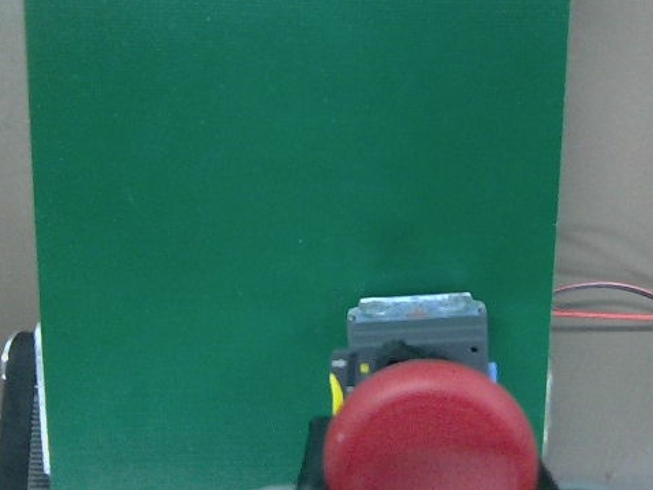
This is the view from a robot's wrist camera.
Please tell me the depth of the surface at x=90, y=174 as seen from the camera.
That's 17.9 centimeters.
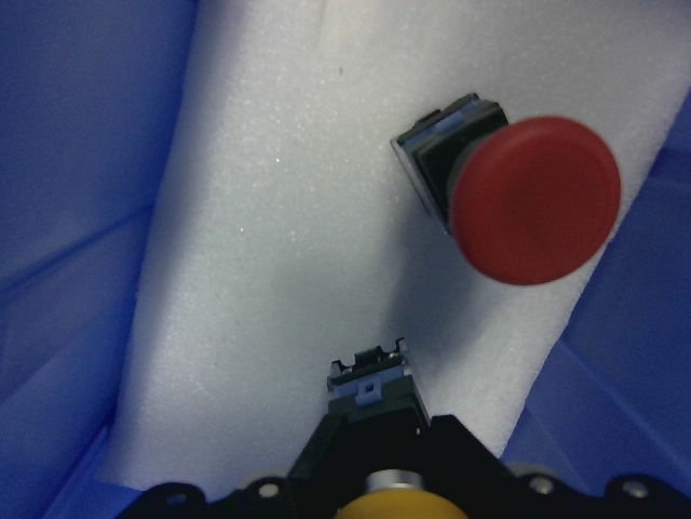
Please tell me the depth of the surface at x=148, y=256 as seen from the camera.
That's 19.0 centimeters.
